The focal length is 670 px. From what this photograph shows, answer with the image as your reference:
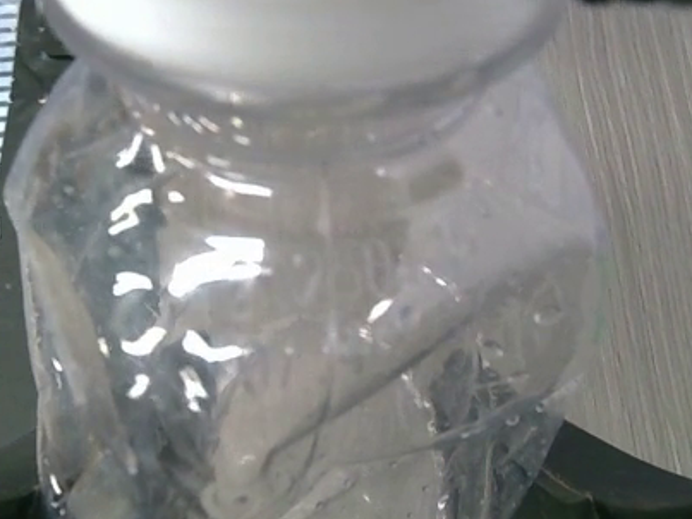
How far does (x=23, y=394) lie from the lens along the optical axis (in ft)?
1.226

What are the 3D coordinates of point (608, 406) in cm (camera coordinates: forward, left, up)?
(35.8, -14.0, -7.9)

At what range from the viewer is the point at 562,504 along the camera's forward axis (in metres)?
0.065

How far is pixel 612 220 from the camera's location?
15.24 inches

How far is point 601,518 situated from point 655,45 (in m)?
0.428

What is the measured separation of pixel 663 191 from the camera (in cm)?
39.1

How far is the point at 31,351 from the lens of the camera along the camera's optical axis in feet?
1.229

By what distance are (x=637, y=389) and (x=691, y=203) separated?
0.113 metres

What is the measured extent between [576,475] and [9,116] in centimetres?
44.1

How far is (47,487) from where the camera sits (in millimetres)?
71

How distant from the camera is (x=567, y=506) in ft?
0.211

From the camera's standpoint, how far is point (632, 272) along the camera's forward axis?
37.8cm

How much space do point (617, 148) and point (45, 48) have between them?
1.204 ft

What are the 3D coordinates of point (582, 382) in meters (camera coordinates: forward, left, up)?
(0.361, -0.127, -0.066)

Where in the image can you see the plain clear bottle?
(304, 344)
